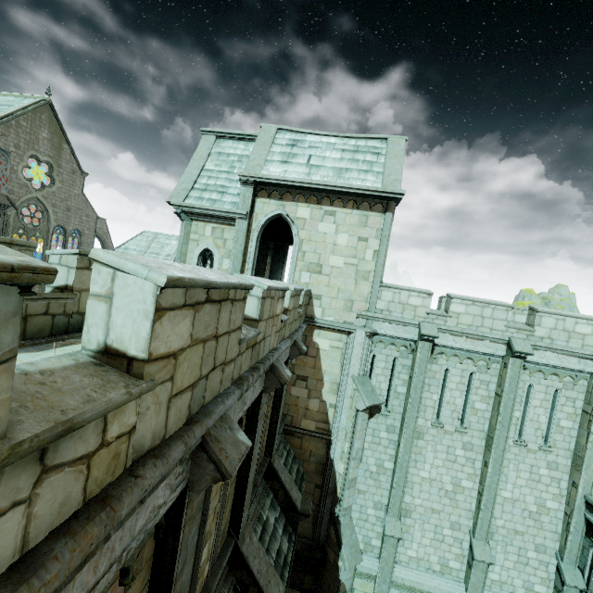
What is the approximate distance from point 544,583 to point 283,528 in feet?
36.6

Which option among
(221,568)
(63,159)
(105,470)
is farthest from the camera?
(63,159)

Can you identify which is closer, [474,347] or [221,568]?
[221,568]

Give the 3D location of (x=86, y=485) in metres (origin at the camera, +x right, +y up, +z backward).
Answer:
(-1.29, -1.16, -1.82)

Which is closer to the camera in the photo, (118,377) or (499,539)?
(118,377)

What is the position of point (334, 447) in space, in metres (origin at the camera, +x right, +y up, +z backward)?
(1.64, -6.46, -12.64)

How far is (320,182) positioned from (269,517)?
39.0 ft

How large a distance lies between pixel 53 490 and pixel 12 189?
42.2m

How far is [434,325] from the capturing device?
1186 centimetres

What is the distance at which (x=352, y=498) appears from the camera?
1247cm

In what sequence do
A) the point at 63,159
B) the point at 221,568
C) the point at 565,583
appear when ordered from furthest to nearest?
the point at 63,159, the point at 565,583, the point at 221,568

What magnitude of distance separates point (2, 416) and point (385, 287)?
40.5 ft

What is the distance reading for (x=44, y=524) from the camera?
1.56m

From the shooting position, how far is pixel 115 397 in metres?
1.88

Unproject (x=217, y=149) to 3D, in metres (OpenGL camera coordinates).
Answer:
(-4.02, 7.45, -15.05)

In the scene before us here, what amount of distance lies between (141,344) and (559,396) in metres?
15.5

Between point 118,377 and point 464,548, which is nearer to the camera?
point 118,377

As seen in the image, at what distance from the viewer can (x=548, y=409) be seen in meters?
11.8

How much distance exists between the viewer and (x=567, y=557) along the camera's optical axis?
37.2 feet

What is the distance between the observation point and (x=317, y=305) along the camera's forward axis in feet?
42.4

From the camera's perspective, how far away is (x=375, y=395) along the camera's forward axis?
40.1ft

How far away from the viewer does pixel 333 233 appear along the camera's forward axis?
12805 mm

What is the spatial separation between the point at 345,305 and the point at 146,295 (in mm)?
11061
